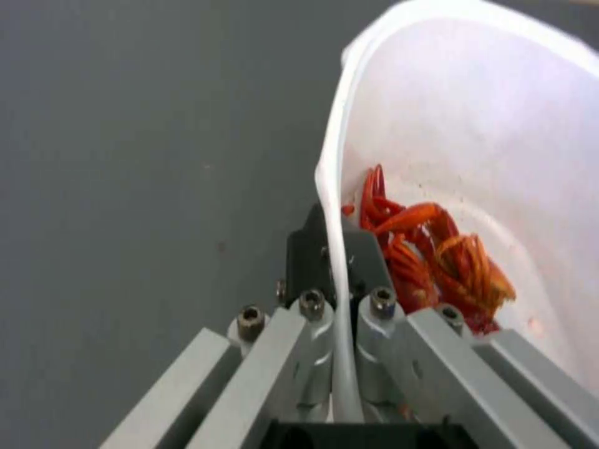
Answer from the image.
In this picture, how far from the camera is the surface at (7, 323), in cm?

14.9 centimeters.

Determine whether the surface at (88, 259) or the surface at (59, 370) is closer to the camera.

The surface at (59, 370).

Compute the depth of the surface at (488, 292) in camera coordinates. Answer in cm.

17.1 centimeters.

I need the actual distance from the surface at (32, 342) to the surface at (159, 37), not the on-screen one. Answer in cm.

18.6 centimeters.

Need the camera-distance difference: the surface at (159, 37) minus the surface at (32, 342). Answer in cm.

9.7 centimeters.

Tell me how far into the scene the surface at (260, 75) sits, measured from the camera. Answer in cm.

24.7 centimeters.

